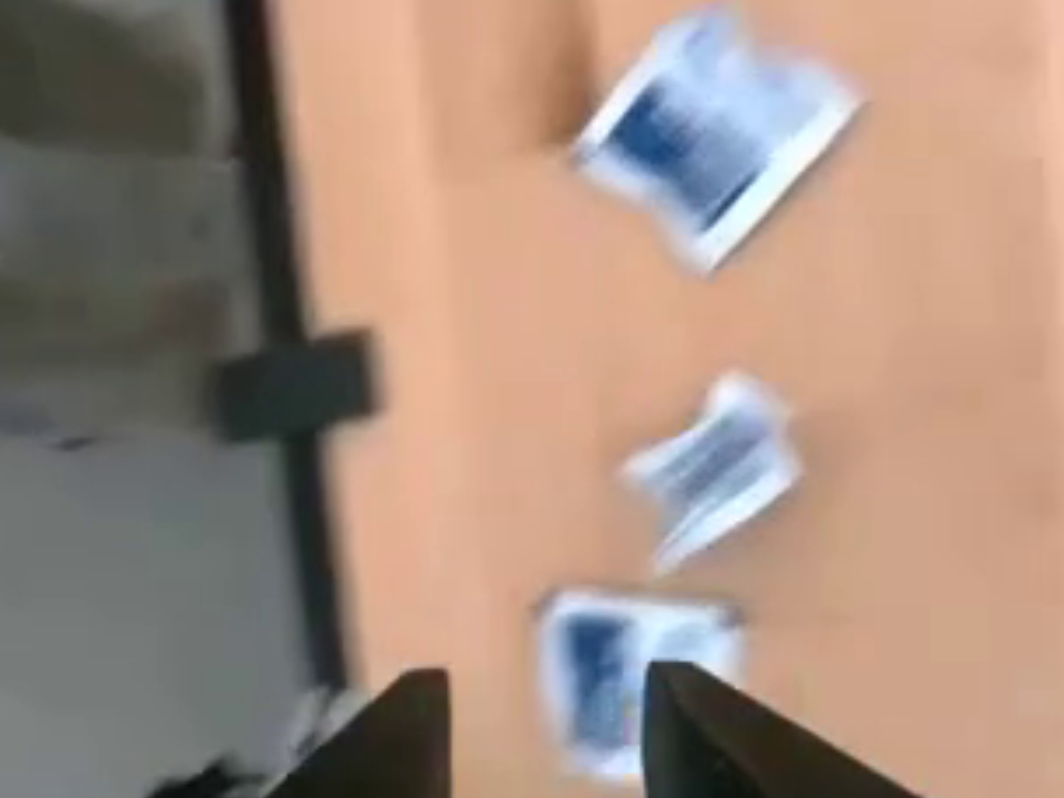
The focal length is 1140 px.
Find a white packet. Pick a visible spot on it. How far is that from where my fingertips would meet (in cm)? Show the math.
Where the fingertips would meet: at (540, 705), depth ≈ 10.9 cm
White packet: at (719, 120), depth ≈ 25.5 cm
Ahead = object depth − fingertip depth = 25.5 − 10.9 = 14.6 cm
Right of the fingertips ≈ 5.5 cm
Down from the fingertips ≈ -10.7 cm
Total distance = √(ahead² + right² + down²) = √(14.6² + 5.5² + (-10.7)²) = 18.9 cm
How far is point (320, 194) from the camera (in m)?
0.314
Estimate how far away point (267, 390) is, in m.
0.323
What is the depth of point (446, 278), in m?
0.298
